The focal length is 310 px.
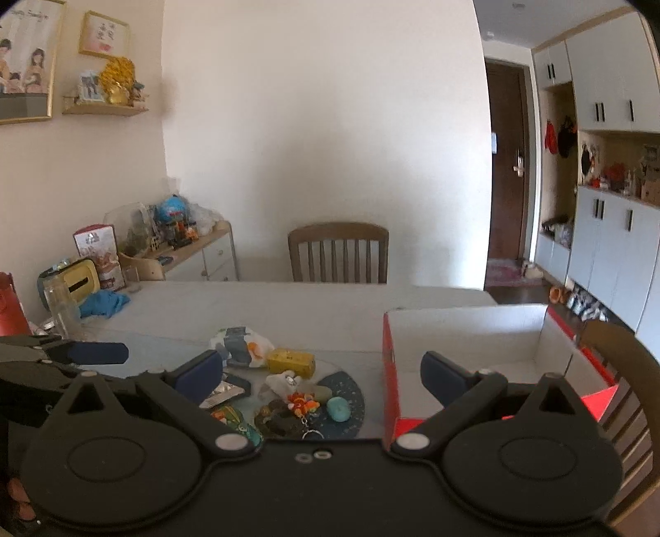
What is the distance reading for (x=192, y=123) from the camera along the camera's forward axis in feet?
4.272

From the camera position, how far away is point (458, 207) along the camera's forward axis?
131.7 cm

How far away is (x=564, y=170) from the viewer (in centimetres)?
222.6

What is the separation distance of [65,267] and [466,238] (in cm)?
162.5

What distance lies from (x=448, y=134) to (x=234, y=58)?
1079mm

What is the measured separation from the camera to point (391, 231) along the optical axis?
1409mm

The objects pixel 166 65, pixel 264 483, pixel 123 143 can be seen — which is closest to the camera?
pixel 264 483

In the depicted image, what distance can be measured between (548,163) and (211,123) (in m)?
2.960

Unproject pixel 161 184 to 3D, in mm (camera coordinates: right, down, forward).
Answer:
(-843, -505, 1378)

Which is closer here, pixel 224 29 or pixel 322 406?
pixel 322 406

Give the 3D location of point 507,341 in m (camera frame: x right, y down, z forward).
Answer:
(0.300, 0.097, 0.430)

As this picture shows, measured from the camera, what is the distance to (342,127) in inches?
49.09

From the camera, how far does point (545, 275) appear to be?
94.89 inches

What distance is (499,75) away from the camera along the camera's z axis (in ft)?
7.091

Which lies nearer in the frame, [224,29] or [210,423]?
[210,423]

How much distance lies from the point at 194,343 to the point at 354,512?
0.617 m

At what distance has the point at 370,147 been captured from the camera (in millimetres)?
1269

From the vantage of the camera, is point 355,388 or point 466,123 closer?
point 355,388

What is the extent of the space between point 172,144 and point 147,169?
210 mm

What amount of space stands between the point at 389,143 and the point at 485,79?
0.594 m

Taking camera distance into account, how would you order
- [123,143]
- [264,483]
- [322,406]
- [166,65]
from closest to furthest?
1. [264,483]
2. [322,406]
3. [123,143]
4. [166,65]

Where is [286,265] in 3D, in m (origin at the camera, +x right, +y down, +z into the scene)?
(-0.190, -0.084, 1.546)

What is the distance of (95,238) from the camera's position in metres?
0.785
